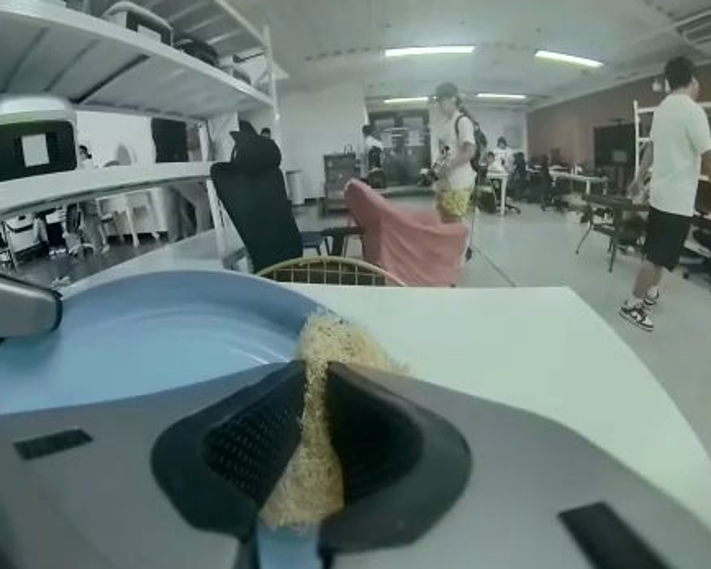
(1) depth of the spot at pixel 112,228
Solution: It's about 273.7 cm away.
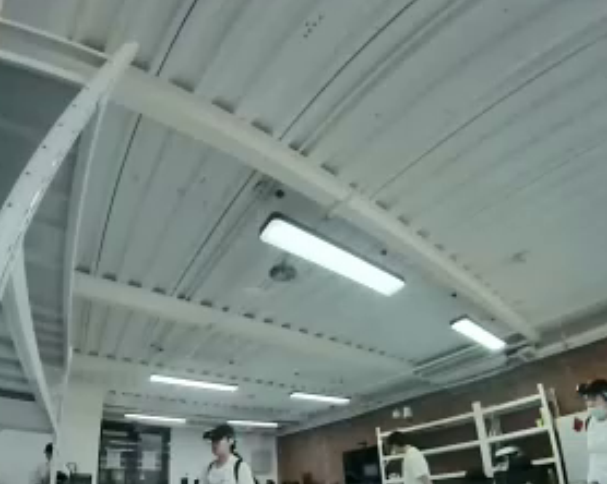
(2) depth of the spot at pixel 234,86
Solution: It's about 177.5 cm away.
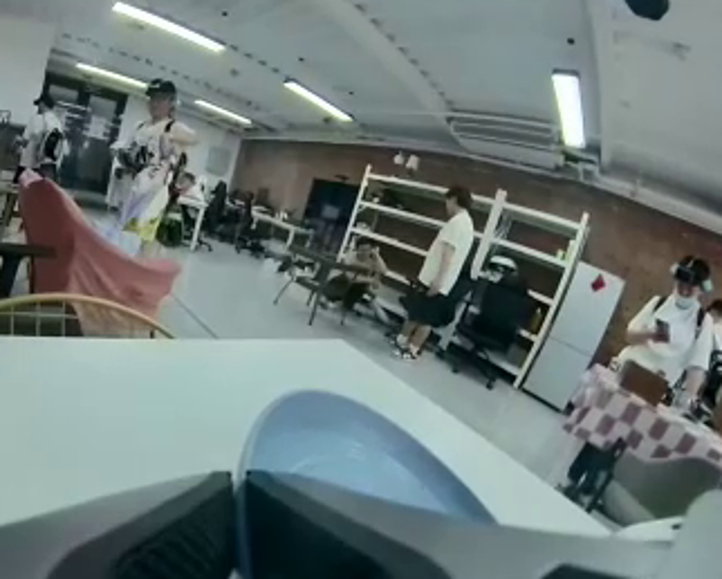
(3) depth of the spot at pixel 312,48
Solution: It's about 348.0 cm away.
